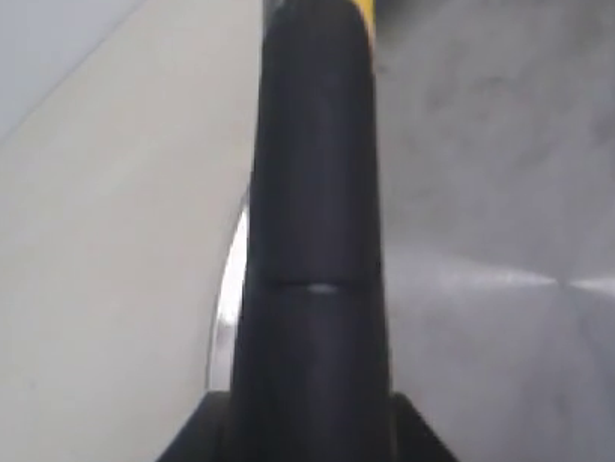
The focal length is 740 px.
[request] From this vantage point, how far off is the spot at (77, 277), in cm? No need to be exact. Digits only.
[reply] 45
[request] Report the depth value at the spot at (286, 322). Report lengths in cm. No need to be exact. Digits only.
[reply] 8
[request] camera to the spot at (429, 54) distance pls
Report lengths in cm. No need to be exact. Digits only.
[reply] 27
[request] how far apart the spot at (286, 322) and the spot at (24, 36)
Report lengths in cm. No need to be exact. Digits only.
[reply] 51
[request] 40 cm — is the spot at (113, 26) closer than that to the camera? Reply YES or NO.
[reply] NO
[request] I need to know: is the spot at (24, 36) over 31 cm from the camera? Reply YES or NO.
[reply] YES
